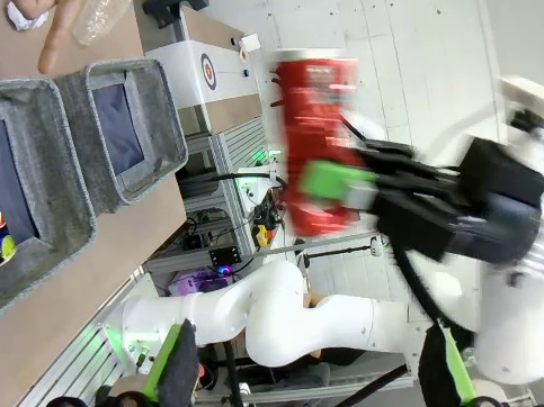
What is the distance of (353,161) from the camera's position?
26.6cm

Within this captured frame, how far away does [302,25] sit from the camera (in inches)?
125.50

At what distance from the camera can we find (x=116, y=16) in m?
0.755

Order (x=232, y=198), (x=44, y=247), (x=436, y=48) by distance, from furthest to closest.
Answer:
(x=436, y=48)
(x=232, y=198)
(x=44, y=247)

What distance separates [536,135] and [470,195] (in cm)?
7.3

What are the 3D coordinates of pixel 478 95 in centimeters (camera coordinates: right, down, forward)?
(169.0, -92.7, 302.0)

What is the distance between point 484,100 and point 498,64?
1.100 feet

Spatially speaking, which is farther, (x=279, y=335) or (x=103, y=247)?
(x=279, y=335)

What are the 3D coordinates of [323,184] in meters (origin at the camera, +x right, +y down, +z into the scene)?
(0.033, -0.012, 0.258)

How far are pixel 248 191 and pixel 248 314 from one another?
122.1cm

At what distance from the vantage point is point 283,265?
85.2cm

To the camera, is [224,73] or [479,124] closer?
[224,73]

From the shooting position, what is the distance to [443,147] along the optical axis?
126.25 inches

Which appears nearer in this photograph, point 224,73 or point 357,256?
point 224,73

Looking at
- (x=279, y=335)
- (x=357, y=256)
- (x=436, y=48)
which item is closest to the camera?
(x=279, y=335)

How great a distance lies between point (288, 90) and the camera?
9.66 inches

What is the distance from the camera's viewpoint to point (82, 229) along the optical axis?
0.494 meters

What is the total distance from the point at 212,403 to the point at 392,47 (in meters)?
2.965

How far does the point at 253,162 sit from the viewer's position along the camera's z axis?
2351mm

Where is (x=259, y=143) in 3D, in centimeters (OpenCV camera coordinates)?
(-8.0, -38.7, 260.6)

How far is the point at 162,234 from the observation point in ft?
2.749

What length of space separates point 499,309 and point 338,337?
438 millimetres

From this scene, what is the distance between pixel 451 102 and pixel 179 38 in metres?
2.361
